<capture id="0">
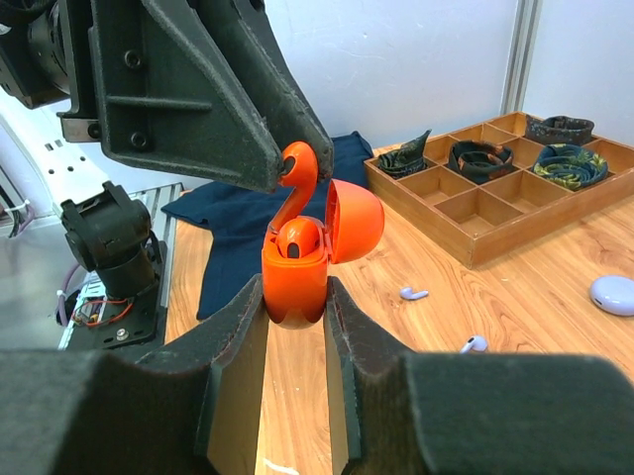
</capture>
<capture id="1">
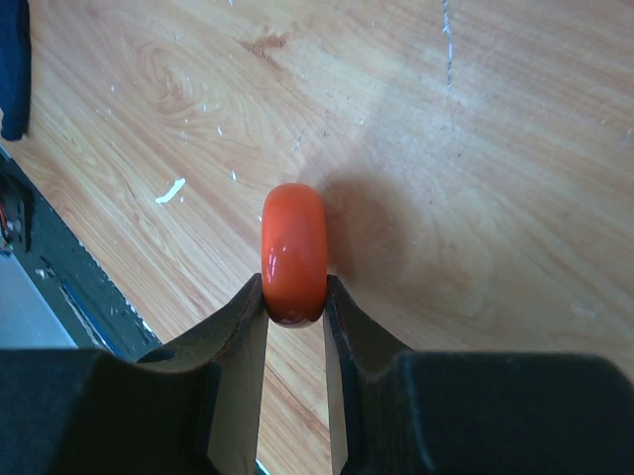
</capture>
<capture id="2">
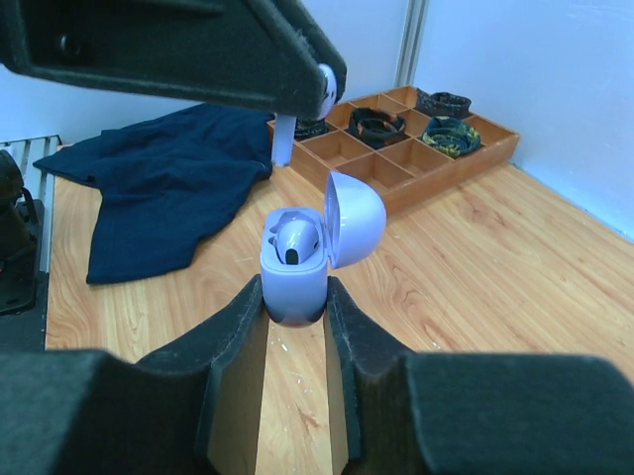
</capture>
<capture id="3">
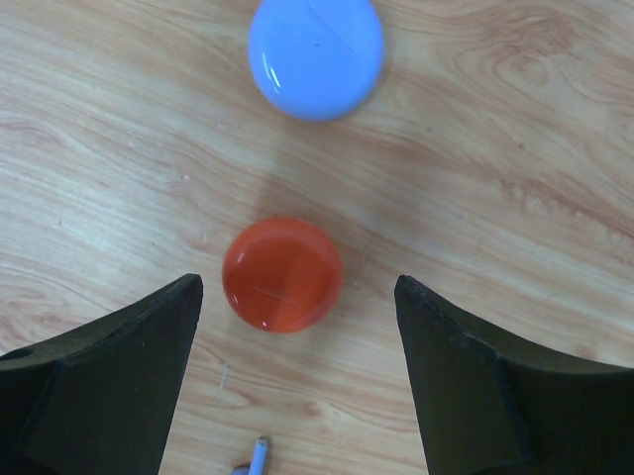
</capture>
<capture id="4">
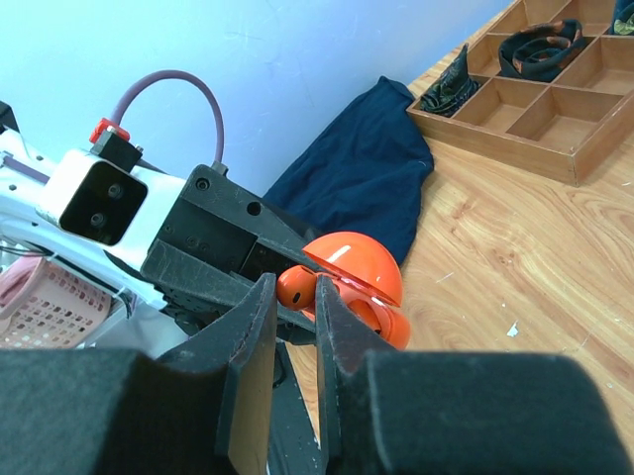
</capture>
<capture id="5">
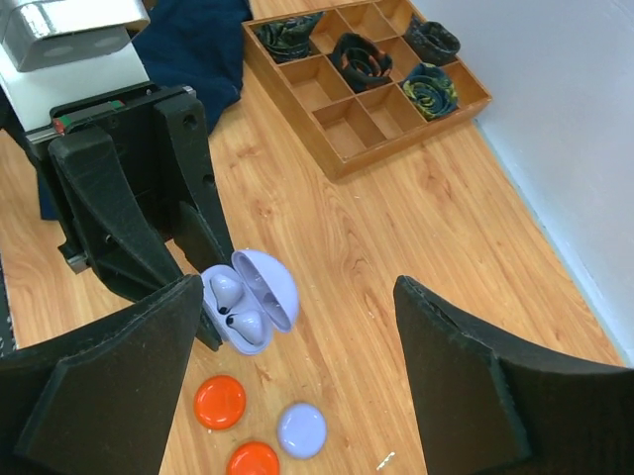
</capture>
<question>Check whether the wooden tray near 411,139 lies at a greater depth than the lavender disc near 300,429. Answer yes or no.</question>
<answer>yes</answer>
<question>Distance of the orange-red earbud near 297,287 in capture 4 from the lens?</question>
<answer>~5.5 inches</answer>
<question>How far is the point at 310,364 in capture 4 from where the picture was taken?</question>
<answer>~18.3 inches</answer>
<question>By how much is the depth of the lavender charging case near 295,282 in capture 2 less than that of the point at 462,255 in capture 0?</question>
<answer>14.8 inches</answer>
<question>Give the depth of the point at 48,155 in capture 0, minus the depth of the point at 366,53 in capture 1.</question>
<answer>11.0 inches</answer>
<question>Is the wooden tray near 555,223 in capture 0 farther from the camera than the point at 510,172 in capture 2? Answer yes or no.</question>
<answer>no</answer>
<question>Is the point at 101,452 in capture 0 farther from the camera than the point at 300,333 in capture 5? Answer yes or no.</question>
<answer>no</answer>
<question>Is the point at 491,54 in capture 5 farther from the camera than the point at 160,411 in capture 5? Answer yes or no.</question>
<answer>yes</answer>
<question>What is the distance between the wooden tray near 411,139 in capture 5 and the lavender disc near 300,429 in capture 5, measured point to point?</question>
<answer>~16.7 inches</answer>
